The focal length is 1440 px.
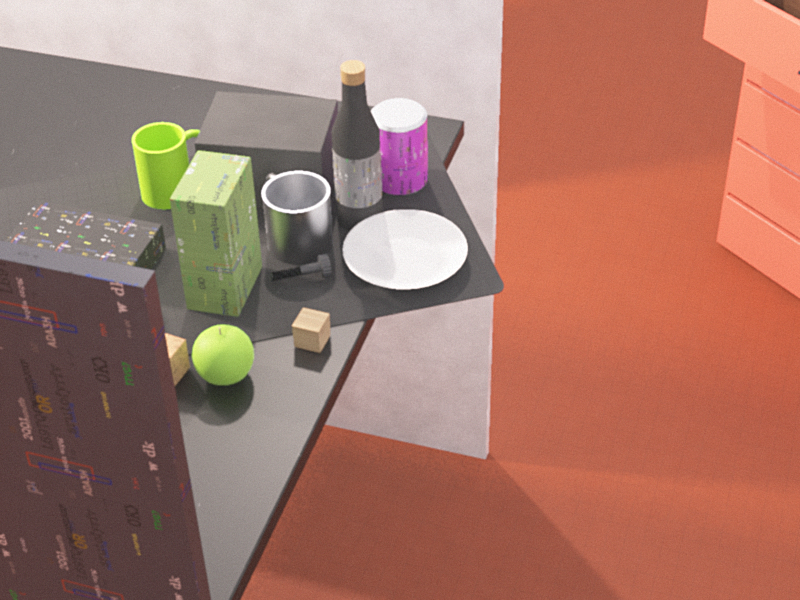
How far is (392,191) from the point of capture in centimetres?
191.1

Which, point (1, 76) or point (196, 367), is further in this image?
point (1, 76)

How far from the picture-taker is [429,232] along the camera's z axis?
6.048ft

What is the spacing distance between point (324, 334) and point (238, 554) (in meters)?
0.321

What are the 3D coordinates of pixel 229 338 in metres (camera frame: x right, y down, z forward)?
(-0.192, 0.043, 1.626)

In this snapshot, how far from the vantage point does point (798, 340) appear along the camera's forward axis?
9.708 ft

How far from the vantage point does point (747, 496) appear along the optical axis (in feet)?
8.693

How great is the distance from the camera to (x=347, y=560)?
255.6cm

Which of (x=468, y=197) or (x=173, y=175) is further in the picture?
(x=468, y=197)

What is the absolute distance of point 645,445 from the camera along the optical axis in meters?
2.749

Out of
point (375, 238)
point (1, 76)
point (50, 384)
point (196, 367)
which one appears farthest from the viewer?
point (1, 76)

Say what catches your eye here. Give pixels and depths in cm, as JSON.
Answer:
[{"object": "block", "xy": [311, 330], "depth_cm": 167.5}, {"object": "mug", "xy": [161, 161], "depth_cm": 185.6}]

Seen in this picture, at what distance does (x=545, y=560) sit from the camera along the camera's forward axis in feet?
8.360

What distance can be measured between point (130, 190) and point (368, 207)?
33.8 centimetres

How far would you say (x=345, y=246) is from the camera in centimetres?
180.6

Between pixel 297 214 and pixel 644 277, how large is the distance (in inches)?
59.20

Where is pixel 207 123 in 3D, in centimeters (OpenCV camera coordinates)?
(-25.1, -23.0, 188.0)

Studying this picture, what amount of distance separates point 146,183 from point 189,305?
0.222 meters
